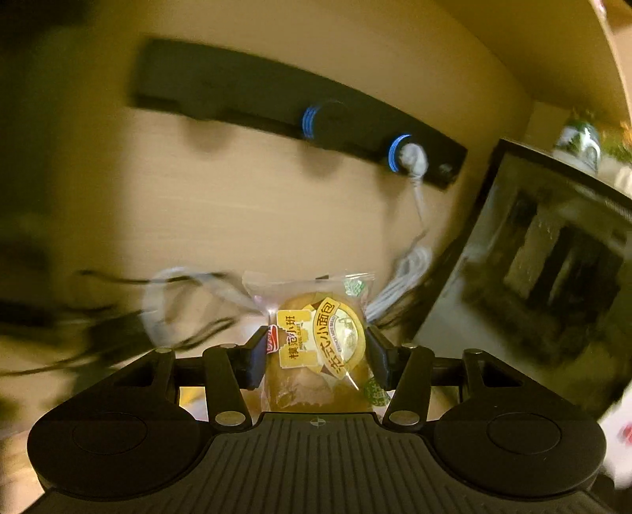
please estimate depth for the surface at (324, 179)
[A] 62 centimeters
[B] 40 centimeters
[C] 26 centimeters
[B] 40 centimeters
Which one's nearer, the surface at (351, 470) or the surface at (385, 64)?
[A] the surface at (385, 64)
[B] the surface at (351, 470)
[B] the surface at (351, 470)
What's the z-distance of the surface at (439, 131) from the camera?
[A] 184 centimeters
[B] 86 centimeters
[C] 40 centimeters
[C] 40 centimeters
